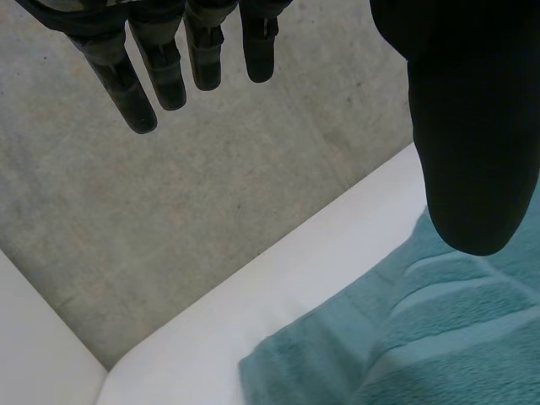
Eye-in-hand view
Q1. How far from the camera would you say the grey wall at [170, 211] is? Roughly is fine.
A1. 24 inches

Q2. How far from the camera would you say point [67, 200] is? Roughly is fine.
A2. 22 inches

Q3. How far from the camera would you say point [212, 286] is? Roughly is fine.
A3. 25 inches

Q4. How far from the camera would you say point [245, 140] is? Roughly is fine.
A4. 25 inches

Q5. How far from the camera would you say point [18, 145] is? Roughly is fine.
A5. 21 inches

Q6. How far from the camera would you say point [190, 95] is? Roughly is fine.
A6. 23 inches

